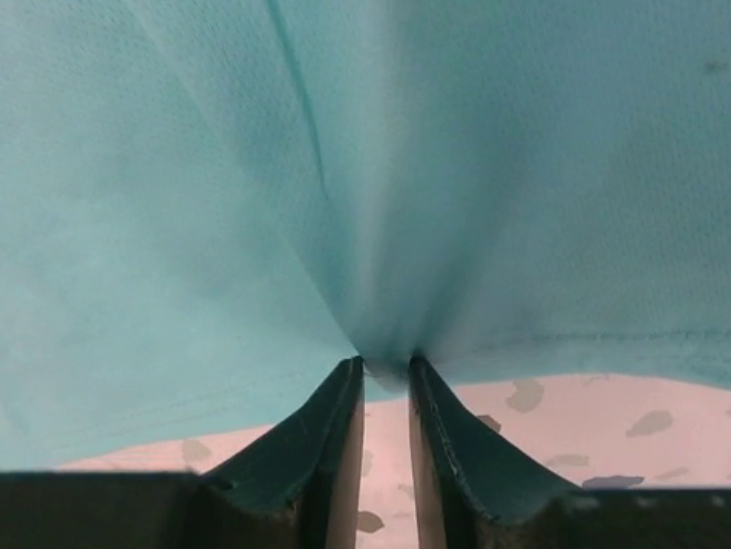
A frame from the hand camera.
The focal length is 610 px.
[request] how far the teal shirt at pixel column 345, row 120 from the spot at pixel column 150, row 364
Use a full sentence.
[reply] A string stretched from the teal shirt at pixel column 345, row 120 to the spot at pixel column 150, row 364 would measure 107 millimeters.
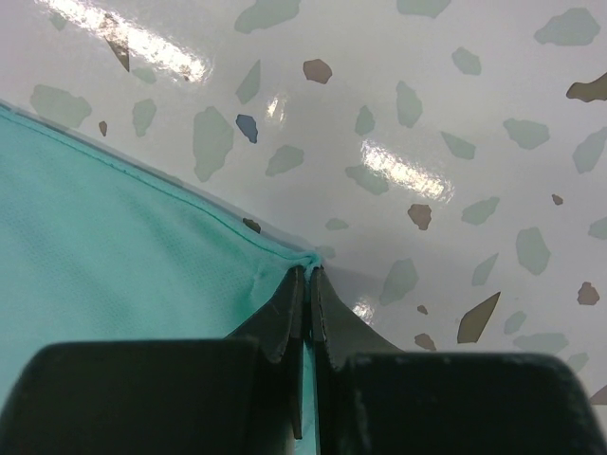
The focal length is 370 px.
[request] how far the spot at pixel column 340, row 304 from the teal cloth at pixel column 114, row 246
Use a full sentence.
[reply] A string stretched from the spot at pixel column 340, row 304 to the teal cloth at pixel column 114, row 246 would measure 98 millimeters.
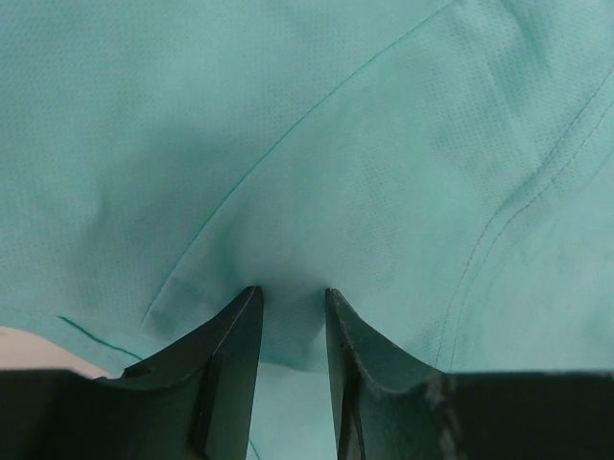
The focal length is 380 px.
[request] how far the spot at pixel column 59, row 50 from the teal shirt at pixel column 317, row 145
Use a full sentence.
[reply] A string stretched from the spot at pixel column 59, row 50 to the teal shirt at pixel column 317, row 145 would measure 84 millimeters.
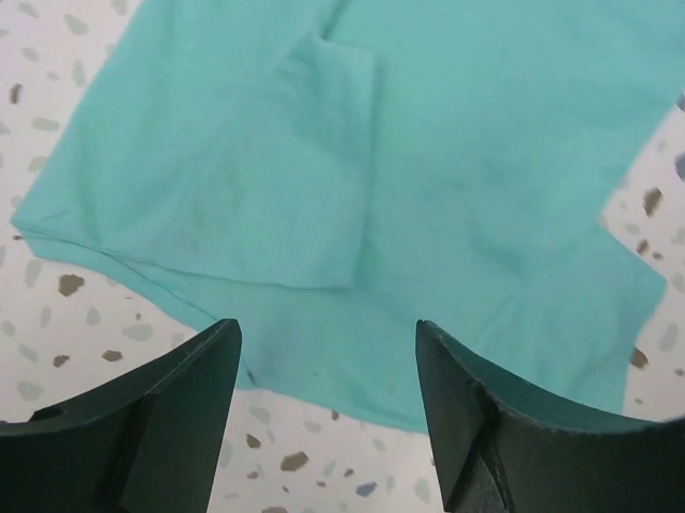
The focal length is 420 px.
[request] how far the spot at pixel column 480, row 372 from the t-shirt at pixel column 429, row 160
Use a full sentence.
[reply] A string stretched from the spot at pixel column 480, row 372 to the t-shirt at pixel column 429, row 160 would measure 210 millimeters.
